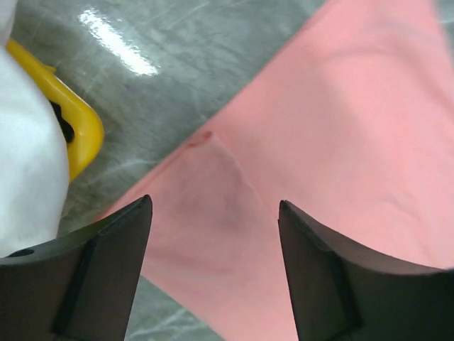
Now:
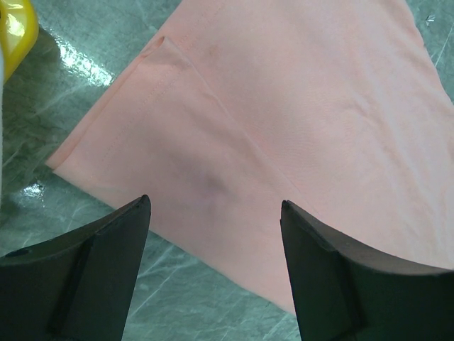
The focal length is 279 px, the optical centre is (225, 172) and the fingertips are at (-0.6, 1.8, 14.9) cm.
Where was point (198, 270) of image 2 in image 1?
[204, 333]
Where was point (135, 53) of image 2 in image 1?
[183, 138]
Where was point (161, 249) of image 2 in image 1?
[174, 310]
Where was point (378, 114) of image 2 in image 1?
[416, 209]
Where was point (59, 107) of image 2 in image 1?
[107, 180]
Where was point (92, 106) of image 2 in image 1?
[137, 181]
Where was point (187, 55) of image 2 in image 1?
[228, 146]
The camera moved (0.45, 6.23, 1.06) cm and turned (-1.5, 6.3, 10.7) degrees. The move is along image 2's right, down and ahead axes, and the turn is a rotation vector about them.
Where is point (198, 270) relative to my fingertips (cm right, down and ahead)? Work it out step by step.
Same point in image 1: (204, 333)
Lens distortion: small
Corrected for the turn = (204, 333) rotated by (1.5, -6.3, -10.7) degrees = (203, 329)
Parallax in y = 329 - 270 = 59 px
Pixels from centre = 329 - 172 = 157 px
Depth = (focal length · move down - pixels from centre · move ahead) / parallax = (279 · 6.23 - 157 · 1.06) / 59 = (1738.17 - 166.42) / 59 = 1571.75 / 59 = 26.6 cm
Right of the camera = (x - centre x) · depth / focal length = (198 - 225) · 26.6 / 279 = -2.6 cm
Down from the camera = (y - centre y) · depth / focal length = (270 - 172) · 26.6 / 279 = 9.3 cm
Offset = (right, down, depth) - fingertips = (-2.6, 9.3, 26.6) - (-0.6, 1.8, 14.9) = (-2.0, 7.5, 11.7) cm
Between the fingers? no
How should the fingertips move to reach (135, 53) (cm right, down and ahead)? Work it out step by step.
Same point in image 1: (183, 138)
Lens distortion: small
Corrected for the turn = (183, 138) rotated by (1.5, -6.3, -10.7) degrees = (144, 141)
Parallax in y = 141 - 53 = 88 px
Pixels from centre = 141 - 172 = -31 px
Depth = (focal length · move down - pixels from centre · move ahead) / parallax = (279 · 6.23 - (-31) · 1.06) / 88 = (1738.17 - (-32.86)) / 88 = 1771.03 / 88 = 20.1 cm
Right of the camera = (x - centre x) · depth / focal length = (135 - 225) · 20.1 / 279 = -6.5 cm
Down from the camera = (y - centre y) · depth / focal length = (53 - 172) · 20.1 / 279 = -8.6 cm
Offset = (right, down, depth) - fingertips = (-6.5, -8.6, 20.1) - (-0.6, 1.8, 14.9) = (-5.9, -10.4, 5.2) cm
Between the fingers? no
